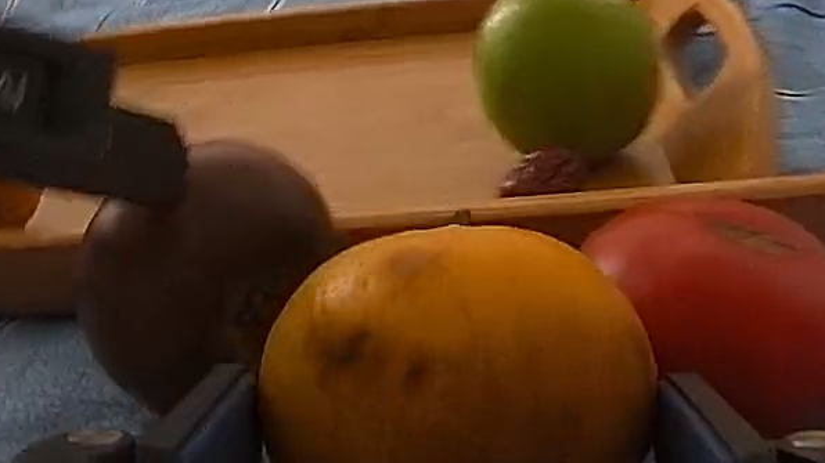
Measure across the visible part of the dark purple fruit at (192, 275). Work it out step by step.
Real span ≈ 6.2 cm
Endpoints: (89, 343), (320, 193)
Span in the image = sqrt((320 - 89)^2 + (343 - 193)^2) = 275 px
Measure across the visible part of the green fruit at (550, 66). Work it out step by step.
Real span ≈ 5.7 cm
Endpoints: (474, 55), (657, 82)
Span in the image = sqrt((657 - 474)^2 + (82 - 55)^2) = 185 px
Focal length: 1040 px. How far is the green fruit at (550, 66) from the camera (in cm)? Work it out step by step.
Distance = focal length * real span / span in the image = 1040 * 5.7 / 185 = 32.0 cm
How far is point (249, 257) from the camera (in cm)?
21.4
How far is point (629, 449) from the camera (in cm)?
12.5
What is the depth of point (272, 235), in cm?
21.8
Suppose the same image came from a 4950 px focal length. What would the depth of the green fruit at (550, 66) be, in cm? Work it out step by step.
Distance = focal length * real span / span in the image = 4950 * 5.7 / 185 = 152.5 cm
